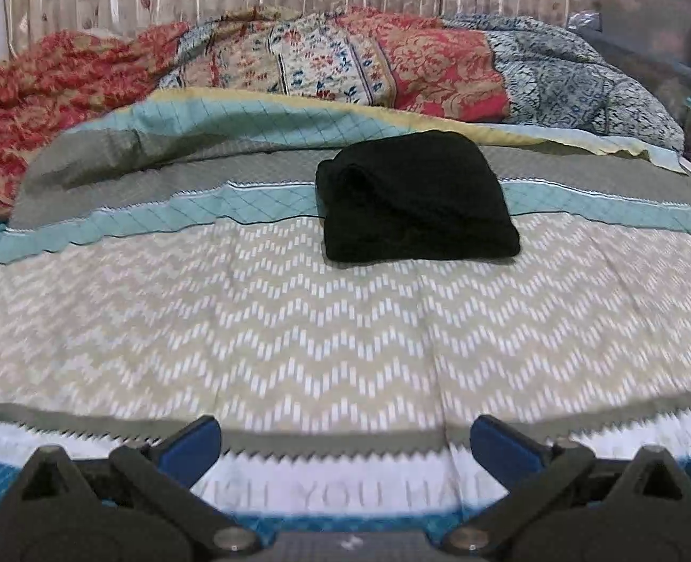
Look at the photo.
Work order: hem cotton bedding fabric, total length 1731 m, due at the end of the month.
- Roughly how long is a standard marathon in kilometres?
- A standard marathon is about 42.2 kilometres long.
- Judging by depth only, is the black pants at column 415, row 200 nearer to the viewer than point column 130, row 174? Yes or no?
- Yes
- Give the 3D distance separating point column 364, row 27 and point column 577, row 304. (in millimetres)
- It comes to 670mm.
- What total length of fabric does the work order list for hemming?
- The work order lists a total length of 1731 m.
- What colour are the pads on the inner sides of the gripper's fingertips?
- Dark blue
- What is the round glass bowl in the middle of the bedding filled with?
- There's no bowl there, just folded cloth.
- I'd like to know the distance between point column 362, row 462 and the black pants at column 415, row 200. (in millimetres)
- About 258mm apart.
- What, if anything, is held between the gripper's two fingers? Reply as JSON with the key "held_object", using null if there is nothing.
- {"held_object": null}
